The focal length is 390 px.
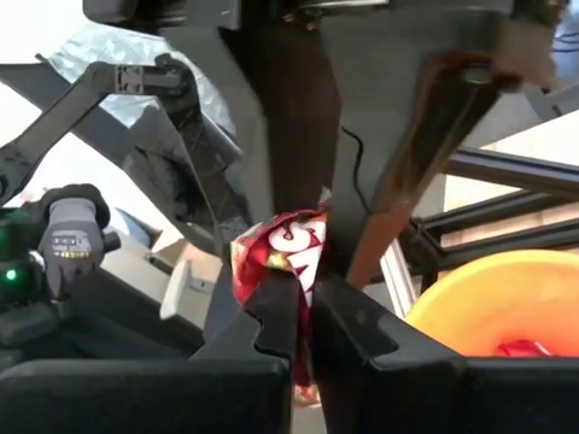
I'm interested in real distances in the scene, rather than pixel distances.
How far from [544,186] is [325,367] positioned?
0.326 metres

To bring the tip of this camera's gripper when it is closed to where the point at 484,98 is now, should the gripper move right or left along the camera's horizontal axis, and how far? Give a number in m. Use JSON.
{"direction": "right", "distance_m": 0.042}

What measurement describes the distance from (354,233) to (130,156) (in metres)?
1.361

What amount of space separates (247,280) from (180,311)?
1520 mm

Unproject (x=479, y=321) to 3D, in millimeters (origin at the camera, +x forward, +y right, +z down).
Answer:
(302, 143, 79)

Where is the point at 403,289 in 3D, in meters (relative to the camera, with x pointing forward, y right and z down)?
(0.425, 0.121, 0.078)

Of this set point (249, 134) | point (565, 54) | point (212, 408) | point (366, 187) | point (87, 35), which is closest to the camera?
point (212, 408)

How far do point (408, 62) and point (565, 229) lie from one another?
0.396 meters

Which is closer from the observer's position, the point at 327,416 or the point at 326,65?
the point at 327,416

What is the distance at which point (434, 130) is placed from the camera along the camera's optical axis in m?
0.096

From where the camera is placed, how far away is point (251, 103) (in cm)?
10.5

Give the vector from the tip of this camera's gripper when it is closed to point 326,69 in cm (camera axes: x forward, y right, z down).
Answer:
(1.4, 0.6, -6.4)

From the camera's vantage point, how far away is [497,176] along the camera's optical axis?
0.337m

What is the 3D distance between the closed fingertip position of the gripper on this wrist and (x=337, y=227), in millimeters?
20

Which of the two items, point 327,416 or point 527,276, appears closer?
point 327,416

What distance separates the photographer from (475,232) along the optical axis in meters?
0.465

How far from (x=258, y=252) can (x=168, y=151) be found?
1203mm

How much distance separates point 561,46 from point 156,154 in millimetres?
1470

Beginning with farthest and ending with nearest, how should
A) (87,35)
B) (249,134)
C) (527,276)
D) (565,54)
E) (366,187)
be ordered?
(87,35) → (565,54) → (527,276) → (249,134) → (366,187)

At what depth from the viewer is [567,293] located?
25.7cm

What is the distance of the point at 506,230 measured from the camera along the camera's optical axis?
0.436 m

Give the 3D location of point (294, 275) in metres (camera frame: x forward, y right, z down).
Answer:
(0.094, 0.001, 0.014)

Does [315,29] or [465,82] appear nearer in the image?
[465,82]

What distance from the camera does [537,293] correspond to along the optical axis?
0.895 feet

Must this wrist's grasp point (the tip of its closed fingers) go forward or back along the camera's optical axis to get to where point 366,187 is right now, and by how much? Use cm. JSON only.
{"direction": "back", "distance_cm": 2.1}

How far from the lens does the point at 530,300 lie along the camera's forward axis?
0.917ft

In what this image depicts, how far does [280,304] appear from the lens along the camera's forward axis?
7.7 cm
